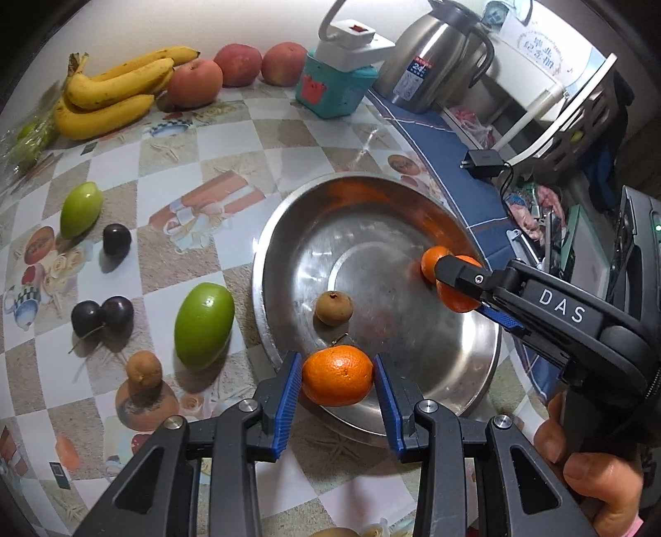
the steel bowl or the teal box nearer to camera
steel bowl
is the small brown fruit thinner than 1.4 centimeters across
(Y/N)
N
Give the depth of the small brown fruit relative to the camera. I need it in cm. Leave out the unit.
17.6
